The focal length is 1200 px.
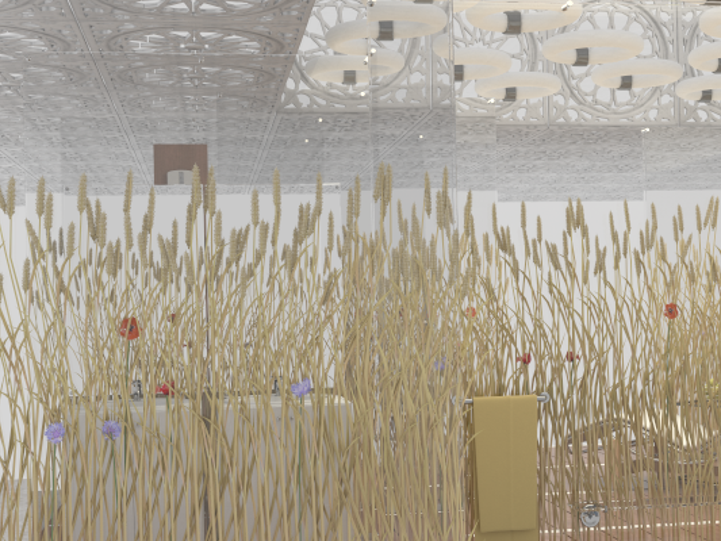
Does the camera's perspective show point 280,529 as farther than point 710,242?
No

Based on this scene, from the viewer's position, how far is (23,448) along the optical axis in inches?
147

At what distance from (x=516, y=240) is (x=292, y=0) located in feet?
5.85

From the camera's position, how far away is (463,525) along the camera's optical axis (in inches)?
154

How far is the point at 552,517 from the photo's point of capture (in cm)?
523

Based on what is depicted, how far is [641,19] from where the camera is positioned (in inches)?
211

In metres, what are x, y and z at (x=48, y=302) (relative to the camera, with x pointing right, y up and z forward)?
(-0.97, -0.10, 3.77)

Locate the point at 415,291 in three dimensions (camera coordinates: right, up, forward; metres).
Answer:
(0.18, -0.07, 3.92)

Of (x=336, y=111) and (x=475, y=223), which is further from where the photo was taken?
(x=475, y=223)

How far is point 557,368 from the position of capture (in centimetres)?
525

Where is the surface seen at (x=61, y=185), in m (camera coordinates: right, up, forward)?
(-0.93, 0.26, 3.79)

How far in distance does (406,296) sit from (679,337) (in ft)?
6.32

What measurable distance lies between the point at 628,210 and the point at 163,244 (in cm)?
237

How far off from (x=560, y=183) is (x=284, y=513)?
2.17 meters

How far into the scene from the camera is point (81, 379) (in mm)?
3776

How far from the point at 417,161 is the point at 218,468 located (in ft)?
3.87

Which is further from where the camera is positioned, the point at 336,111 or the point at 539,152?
the point at 539,152

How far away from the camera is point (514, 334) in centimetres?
523

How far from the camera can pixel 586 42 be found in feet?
17.5

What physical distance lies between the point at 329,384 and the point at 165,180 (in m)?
0.83

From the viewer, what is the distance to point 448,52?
3960 mm
